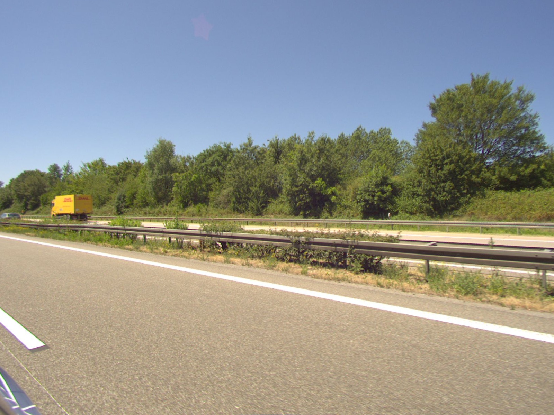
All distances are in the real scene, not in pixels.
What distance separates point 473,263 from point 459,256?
0.26 metres

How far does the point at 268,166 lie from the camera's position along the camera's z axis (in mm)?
42175

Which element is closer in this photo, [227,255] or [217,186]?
[227,255]

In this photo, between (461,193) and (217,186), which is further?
(217,186)

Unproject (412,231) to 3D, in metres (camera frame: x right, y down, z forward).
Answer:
(10.04, 1.73, 25.68)

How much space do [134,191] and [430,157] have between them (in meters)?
50.7

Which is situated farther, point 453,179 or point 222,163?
point 222,163

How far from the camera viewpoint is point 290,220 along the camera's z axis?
3272 cm

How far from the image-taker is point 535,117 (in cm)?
2776

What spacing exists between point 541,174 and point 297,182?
2118 centimetres

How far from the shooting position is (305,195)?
38.5 m

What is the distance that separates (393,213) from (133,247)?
23347mm

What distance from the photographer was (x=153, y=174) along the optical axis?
57497mm

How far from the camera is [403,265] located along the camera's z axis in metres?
8.06

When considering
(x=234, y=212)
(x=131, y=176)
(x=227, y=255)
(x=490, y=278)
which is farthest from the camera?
(x=131, y=176)

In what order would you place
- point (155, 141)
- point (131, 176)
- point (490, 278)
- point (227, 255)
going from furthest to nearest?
point (131, 176) > point (155, 141) > point (227, 255) > point (490, 278)

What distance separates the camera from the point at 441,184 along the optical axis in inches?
1113

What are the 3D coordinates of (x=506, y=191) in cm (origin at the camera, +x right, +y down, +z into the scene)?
(1897, -128, 2872)

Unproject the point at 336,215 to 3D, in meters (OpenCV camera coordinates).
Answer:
(5.91, 0.81, 34.55)

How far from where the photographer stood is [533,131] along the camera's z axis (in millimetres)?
30602

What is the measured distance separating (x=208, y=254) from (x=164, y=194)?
5020cm

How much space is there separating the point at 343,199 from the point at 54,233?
24882 millimetres

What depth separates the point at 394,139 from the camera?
4229 centimetres
